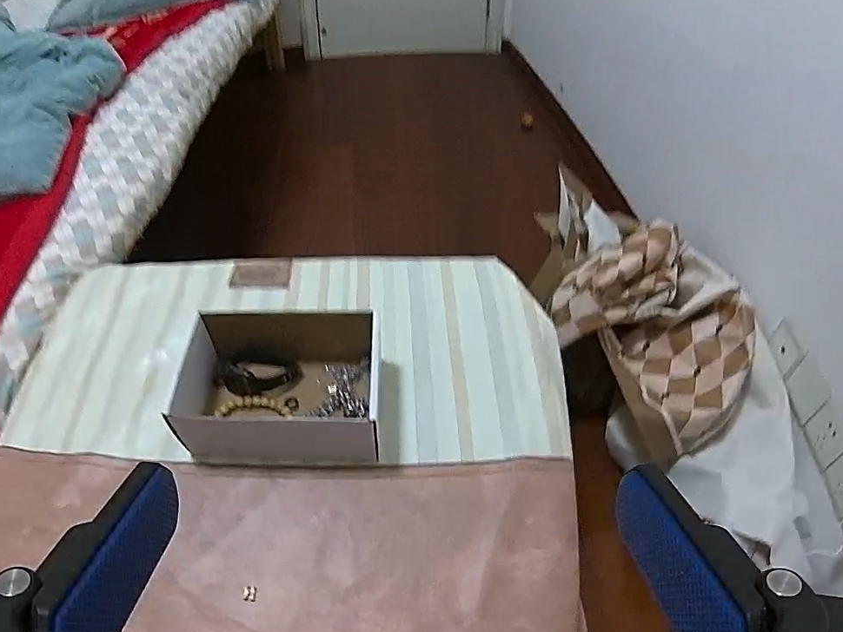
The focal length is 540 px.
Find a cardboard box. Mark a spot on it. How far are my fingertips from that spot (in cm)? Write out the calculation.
Where the fingertips would meet: pixel (401, 463), depth ≈ 12.9 cm
Cardboard box: pixel (315, 339), depth ≈ 52.3 cm
Ahead = object depth − fingertip depth = 52.3 − 12.9 = 39.4 cm
Right of the fingertips ≈ -8.2 cm
Down from the fingertips ≈ -1.4 cm
Total distance = √(ahead² + right² + down²) = √(39.4² + (-8.2)² + (-1.4)²) = 40.3 cm
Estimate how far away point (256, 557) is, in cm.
40.4
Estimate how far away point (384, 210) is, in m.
1.471
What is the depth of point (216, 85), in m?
1.212
